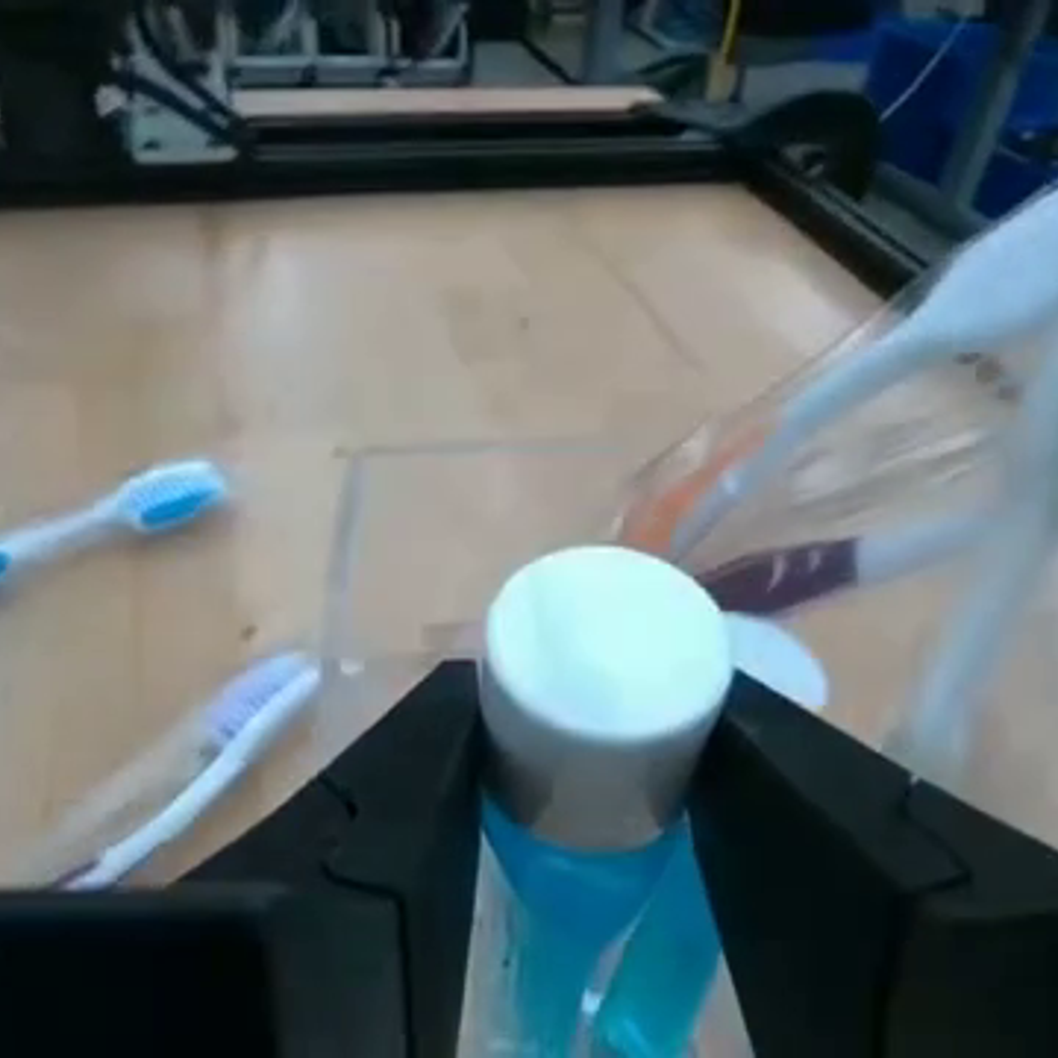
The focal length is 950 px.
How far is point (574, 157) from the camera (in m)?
0.512
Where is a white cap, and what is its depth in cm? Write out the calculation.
Location: (609, 633)
Edges: (605, 548), (605, 847)
Span in pixels = 847 - 548 = 299 px
Actual span ~ 2.9 cm
Distance = focal length * actual span / span in pixels = 950 * 2.9 / 299 = 9.2 cm
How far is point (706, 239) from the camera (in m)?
0.476
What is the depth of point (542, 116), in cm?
55.8
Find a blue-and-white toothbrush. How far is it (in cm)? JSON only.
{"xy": [171, 495], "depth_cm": 27.7}
